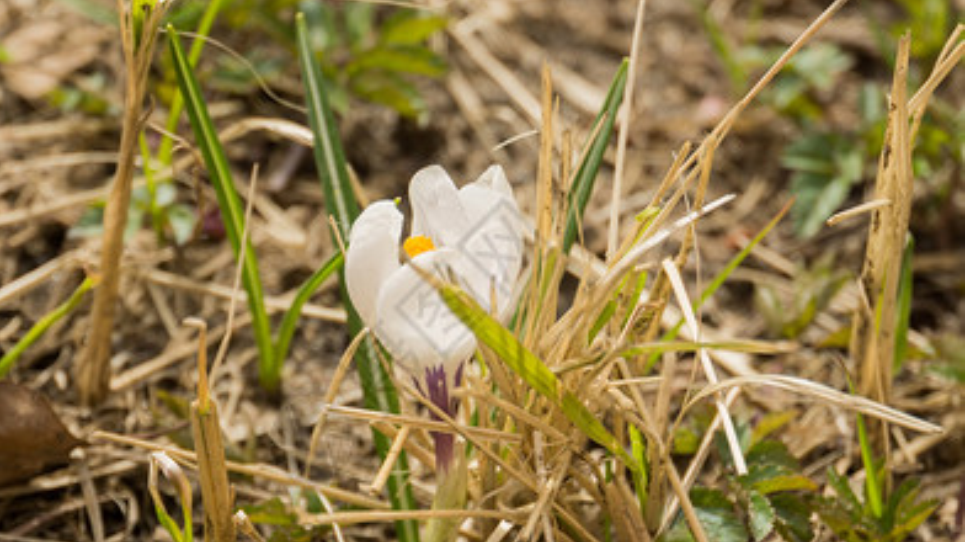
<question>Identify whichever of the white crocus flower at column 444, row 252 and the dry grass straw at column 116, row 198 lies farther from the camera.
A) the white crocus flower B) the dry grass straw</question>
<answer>B</answer>
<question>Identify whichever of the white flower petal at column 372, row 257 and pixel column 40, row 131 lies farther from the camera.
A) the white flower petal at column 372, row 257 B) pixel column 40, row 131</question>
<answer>B</answer>
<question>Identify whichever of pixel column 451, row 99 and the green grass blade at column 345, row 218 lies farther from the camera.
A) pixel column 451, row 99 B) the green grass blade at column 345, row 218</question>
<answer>A</answer>
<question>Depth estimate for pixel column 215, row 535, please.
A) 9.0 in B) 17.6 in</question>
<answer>B</answer>
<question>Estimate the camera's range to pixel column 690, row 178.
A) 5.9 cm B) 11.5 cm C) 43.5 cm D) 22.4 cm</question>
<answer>C</answer>
